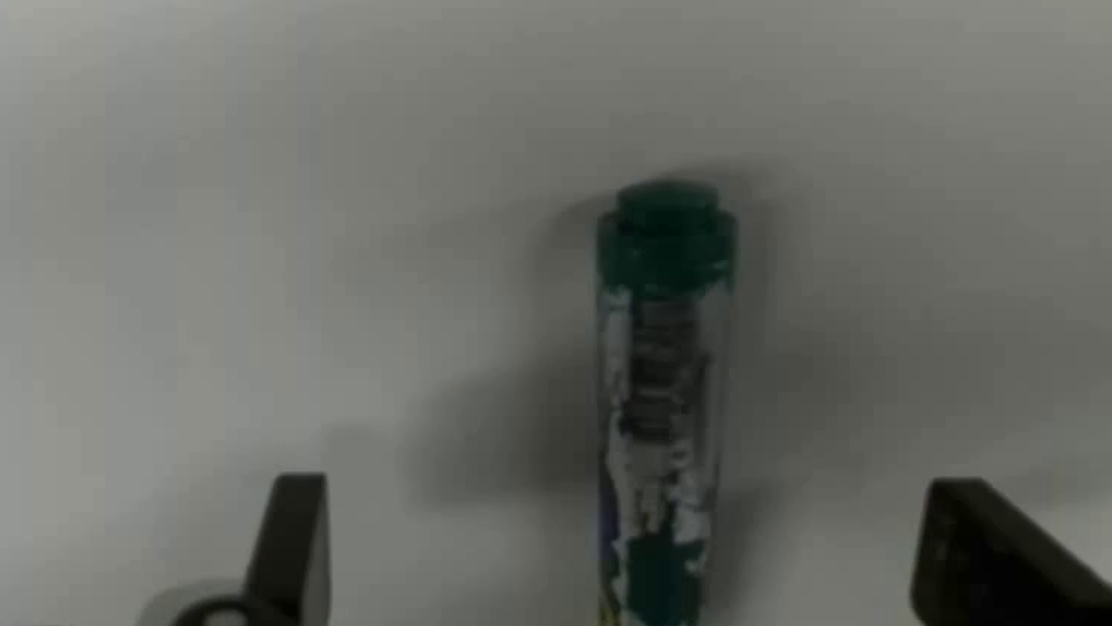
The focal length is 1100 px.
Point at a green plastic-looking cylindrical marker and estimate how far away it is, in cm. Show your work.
Pixel: (667, 234)
Edges: (602, 464), (718, 464)
Span in the image = 718 - 602 = 116 px
Actual span ≈ 1.7 cm
Depth = focal length · actual span / span in the image = 1100 · 1.7 / 116 = 16.1 cm
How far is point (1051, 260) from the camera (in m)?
0.168
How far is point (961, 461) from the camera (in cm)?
18.2
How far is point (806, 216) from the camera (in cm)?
16.6
